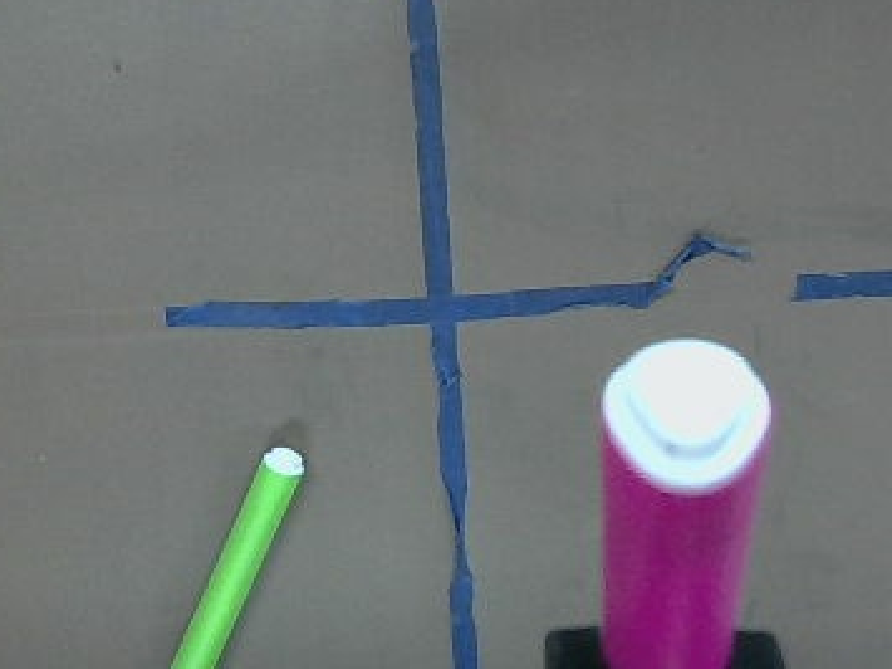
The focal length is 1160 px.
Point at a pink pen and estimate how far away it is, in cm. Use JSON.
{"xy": [684, 406], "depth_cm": 10.9}
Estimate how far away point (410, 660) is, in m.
0.457
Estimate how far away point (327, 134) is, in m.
0.423
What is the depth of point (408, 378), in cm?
43.9
